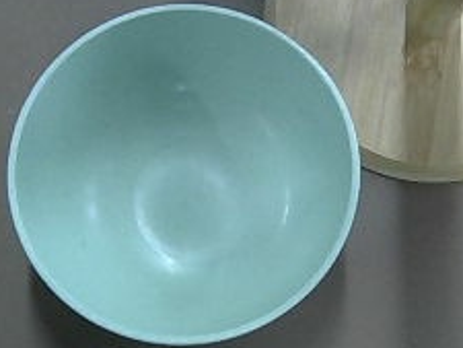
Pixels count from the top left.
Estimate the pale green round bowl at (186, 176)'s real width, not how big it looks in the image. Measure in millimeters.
136 mm
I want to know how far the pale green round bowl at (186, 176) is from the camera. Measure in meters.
0.416 m
